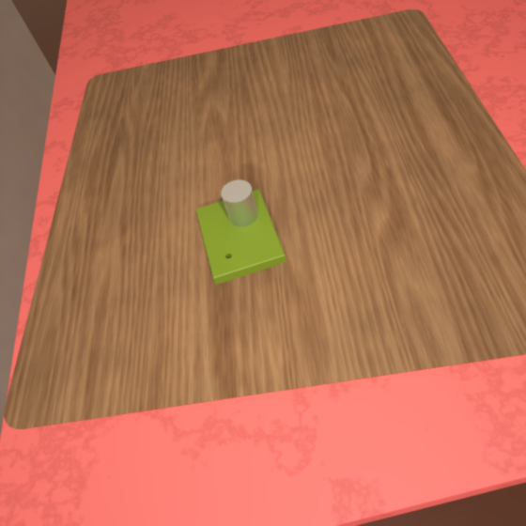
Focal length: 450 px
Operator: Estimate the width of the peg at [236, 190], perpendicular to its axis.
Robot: 2.2cm
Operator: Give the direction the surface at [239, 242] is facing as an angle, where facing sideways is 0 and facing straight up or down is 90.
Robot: 90 deg
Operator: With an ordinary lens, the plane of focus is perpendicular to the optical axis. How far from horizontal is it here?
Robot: 37 deg
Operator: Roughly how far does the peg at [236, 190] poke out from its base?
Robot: 2.6cm
